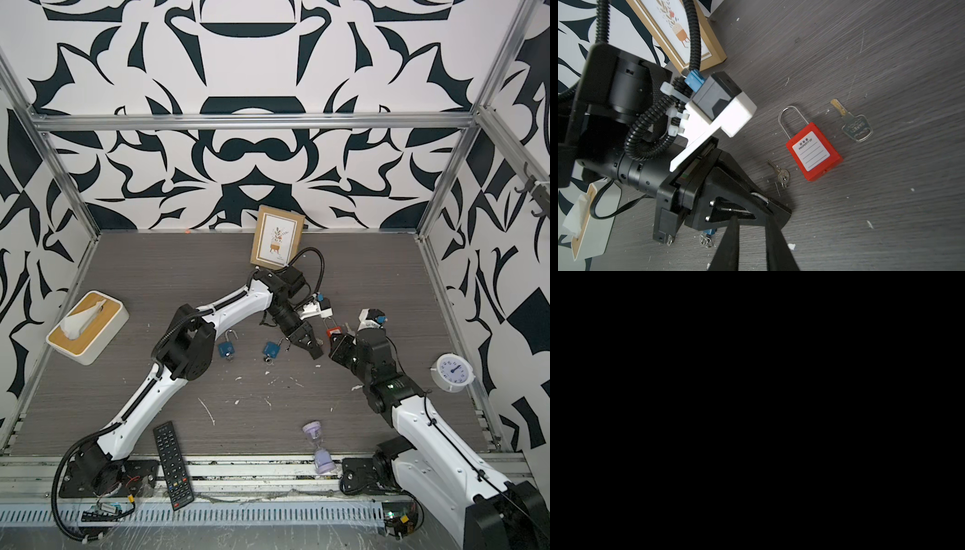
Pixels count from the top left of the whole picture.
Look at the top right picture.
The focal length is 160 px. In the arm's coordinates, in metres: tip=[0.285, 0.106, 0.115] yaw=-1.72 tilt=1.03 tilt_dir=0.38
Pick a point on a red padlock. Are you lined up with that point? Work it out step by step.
Red padlock: pixel (813, 155)
Spot straight below the gripper: (815, 211)
Offset right in the image: about 0.013 m
Offset up in the image: about 0.050 m
Image right, in the arm's axes = (cos(yaw), sin(yaw)) = (cos(-1.72), sin(-1.72)) = (-0.149, -0.989)
Image up, in the arm's axes = (-sin(yaw), cos(yaw)) = (0.989, -0.149)
Move = offset right * image right + offset up * image up = 0.013 * (-0.149, -0.989) + 0.050 * (0.989, -0.149) = (0.048, -0.020) m
Target = tip + move = (0.285, 0.106) + (0.048, -0.020) = (0.333, 0.086) m
Length of the move = sqrt(0.048^2 + (-0.020)^2) = 0.052 m
Lined up (within 0.02 m)? 0.052 >= 0.02, so no
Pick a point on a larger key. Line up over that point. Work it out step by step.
Larger key: pixel (855, 127)
Spot straight below the gripper: (815, 211)
Offset right in the image: about 0.052 m
Offset up in the image: about 0.075 m
Image right, in the arm's axes = (cos(yaw), sin(yaw)) = (cos(-1.72), sin(-1.72)) = (-0.149, -0.989)
Image up, in the arm's axes = (-sin(yaw), cos(yaw)) = (0.989, -0.149)
Move = offset right * image right + offset up * image up = 0.052 * (-0.149, -0.989) + 0.075 * (0.989, -0.149) = (0.066, -0.063) m
Target = tip + move = (0.285, 0.106) + (0.066, -0.063) = (0.351, 0.043) m
Length of the move = sqrt(0.066^2 + (-0.063)^2) = 0.091 m
Lined up before the move (within 0.02 m)? 0.091 >= 0.02, so no
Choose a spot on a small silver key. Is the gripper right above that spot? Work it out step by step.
Small silver key: pixel (779, 172)
Spot straight below the gripper: (815, 211)
Offset right in the image: about -0.037 m
Offset up in the image: about 0.041 m
Image right, in the arm's axes = (cos(yaw), sin(yaw)) = (cos(-1.72), sin(-1.72)) = (-0.149, -0.989)
Image up, in the arm's axes = (-sin(yaw), cos(yaw)) = (0.989, -0.149)
Move = offset right * image right + offset up * image up = -0.037 * (-0.149, -0.989) + 0.041 * (0.989, -0.149) = (0.046, 0.030) m
Target = tip + move = (0.285, 0.106) + (0.046, 0.030) = (0.331, 0.136) m
Length of the move = sqrt(0.046^2 + 0.030^2) = 0.055 m
Lined up (within 0.02 m)? 0.055 >= 0.02, so no
